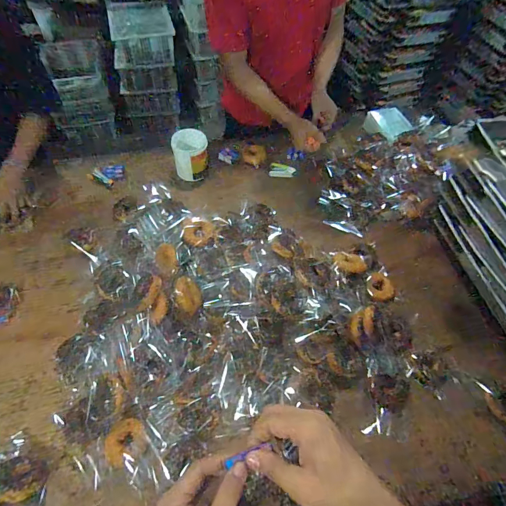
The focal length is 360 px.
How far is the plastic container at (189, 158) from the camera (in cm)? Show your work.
Edge pixels: (189, 128), (189, 182)
True size ≈ 16.4 cm
Apparent size = 182 - 128 = 54 px
Depth = focal length × true size / apparent size = 360 × 16.4 / 54 = 109.3 cm
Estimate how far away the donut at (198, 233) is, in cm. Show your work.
Edge pixels: (182, 233), (215, 233)
True size ≈ 8.8 cm
Apparent size = 215 - 182 = 33 px
Depth = focal length × true size / apparent size = 360 × 8.8 / 33 = 96.0 cm
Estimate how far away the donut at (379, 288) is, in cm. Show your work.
Edge pixels: (379, 272), (379, 301)
True size ≈ 7.6 cm
Apparent size = 301 - 272 = 29 px
Depth = focal length × true size / apparent size = 360 × 7.6 / 29 = 94.3 cm
